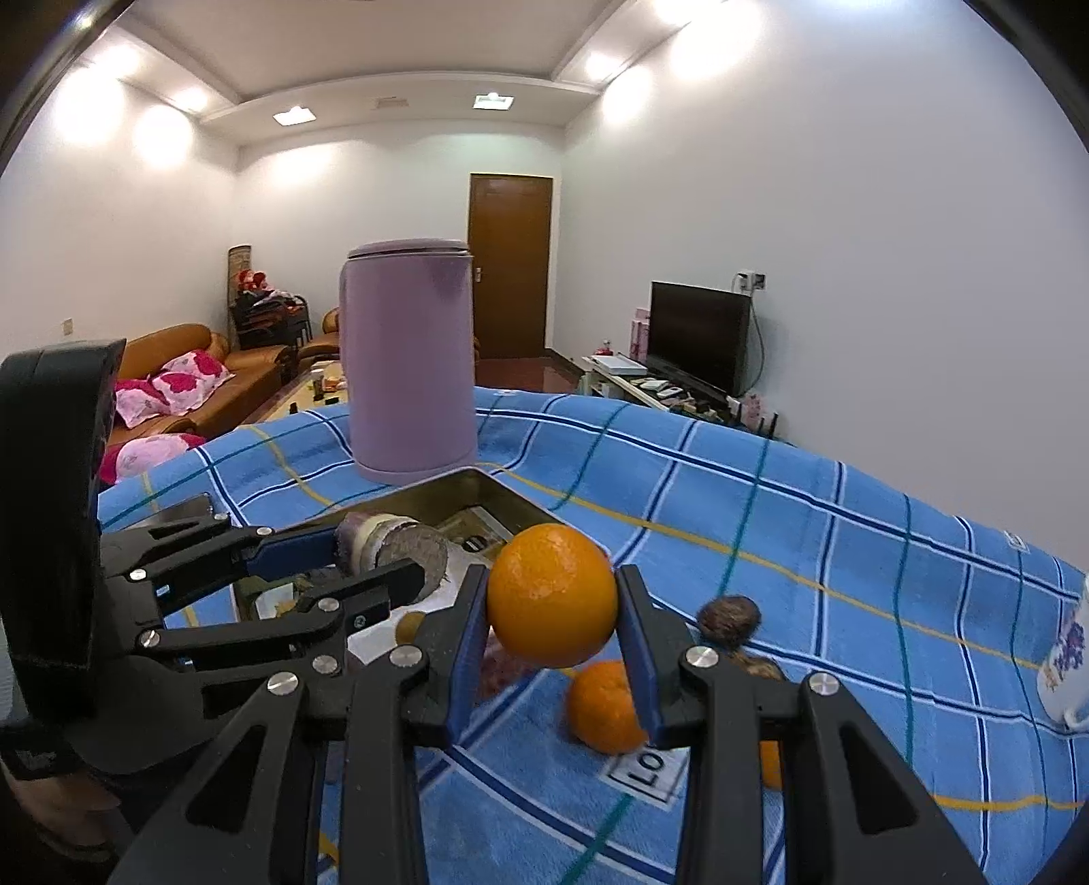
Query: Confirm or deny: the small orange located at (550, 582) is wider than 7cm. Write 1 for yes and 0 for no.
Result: 0
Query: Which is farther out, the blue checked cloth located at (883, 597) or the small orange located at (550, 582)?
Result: It's the blue checked cloth.
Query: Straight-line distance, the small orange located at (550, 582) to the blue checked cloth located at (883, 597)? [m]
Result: Roughly 0.314m in a straight line.
